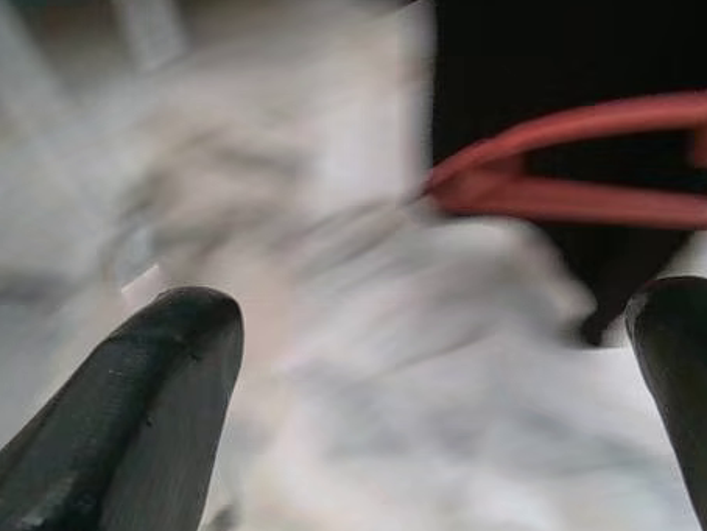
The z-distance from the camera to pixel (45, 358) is 0.905m.
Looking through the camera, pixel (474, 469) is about 0.807m away.
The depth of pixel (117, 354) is 0.076m.
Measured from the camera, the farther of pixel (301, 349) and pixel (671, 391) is pixel (301, 349).
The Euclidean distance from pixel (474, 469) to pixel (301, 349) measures 0.287m.
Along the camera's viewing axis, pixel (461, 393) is 0.854m out.
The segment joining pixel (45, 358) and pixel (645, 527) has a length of 0.830m.
